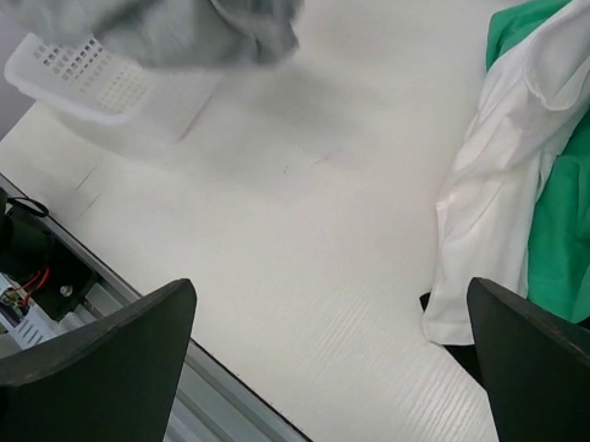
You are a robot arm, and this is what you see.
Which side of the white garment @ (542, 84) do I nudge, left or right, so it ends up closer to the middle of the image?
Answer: Right.
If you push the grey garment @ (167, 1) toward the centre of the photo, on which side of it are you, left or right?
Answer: Left.
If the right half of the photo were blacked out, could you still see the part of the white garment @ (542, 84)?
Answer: No.
